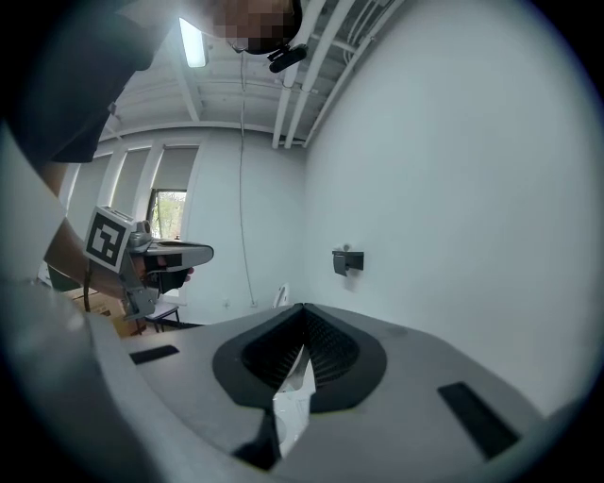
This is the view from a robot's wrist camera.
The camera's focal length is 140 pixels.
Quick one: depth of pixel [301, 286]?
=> about 1.83 meters
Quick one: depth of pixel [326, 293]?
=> about 1.12 meters
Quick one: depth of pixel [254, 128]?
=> about 1.65 meters
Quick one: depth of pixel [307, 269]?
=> about 1.62 meters
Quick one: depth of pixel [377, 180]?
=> about 0.67 meters
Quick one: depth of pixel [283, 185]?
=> about 1.90 meters
